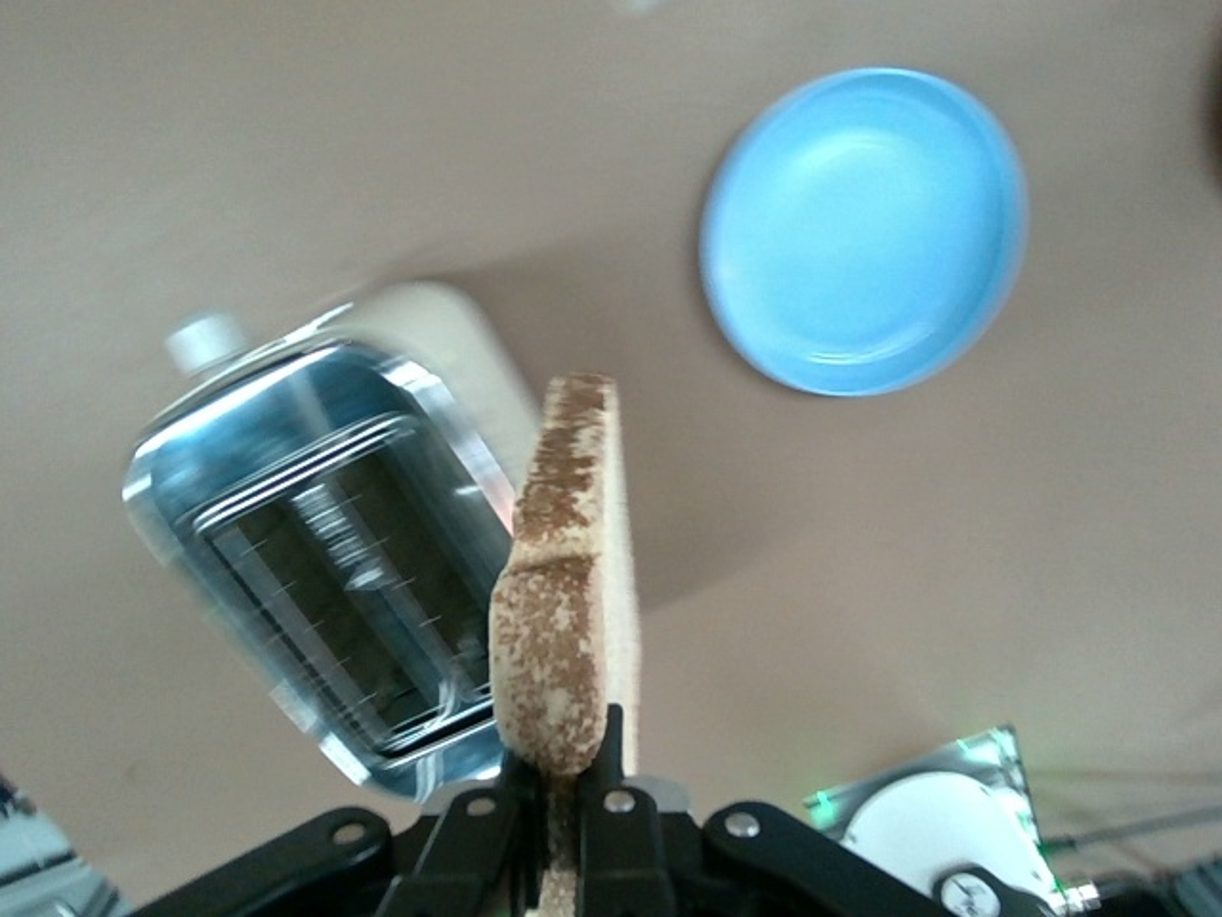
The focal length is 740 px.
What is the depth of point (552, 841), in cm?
12.9
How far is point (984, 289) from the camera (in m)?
0.487
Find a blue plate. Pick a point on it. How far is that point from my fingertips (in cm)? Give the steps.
Where the fingertips would meet: at (570, 746), depth ≈ 16.4 cm
Blue plate: at (863, 230), depth ≈ 47.6 cm
Forward = object depth − fingertip depth = 47.6 − 16.4 = 31.2 cm
Right of the fingertips ≈ 17.0 cm
Down from the fingertips ≈ -21.5 cm
Distance = √(forward² + right² + down²) = √(31.2² + 17.0² + (-21.5)²) = 41.5 cm
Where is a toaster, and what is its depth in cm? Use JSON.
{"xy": [327, 554], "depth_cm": 34.4}
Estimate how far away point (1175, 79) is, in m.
0.465
